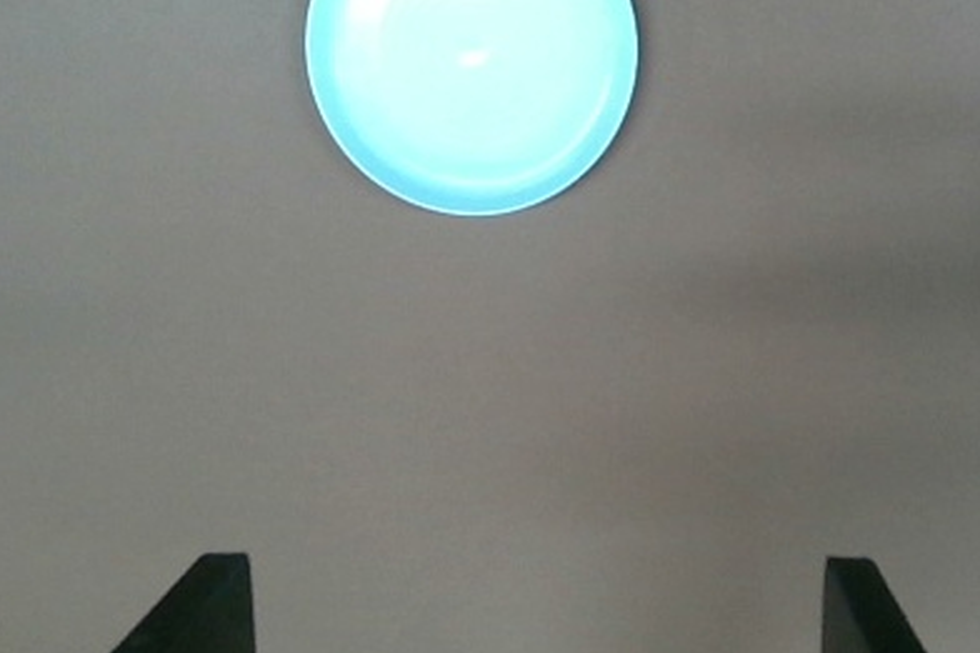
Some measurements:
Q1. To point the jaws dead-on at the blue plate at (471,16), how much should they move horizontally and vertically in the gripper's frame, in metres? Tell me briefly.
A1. Just 0.062 m to the left and 0.158 m up.

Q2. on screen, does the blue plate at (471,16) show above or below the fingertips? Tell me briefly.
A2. In the photo, the blue plate at (471,16) is above the fingertips.

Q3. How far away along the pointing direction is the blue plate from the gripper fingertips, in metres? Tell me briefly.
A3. 0.401 m more.

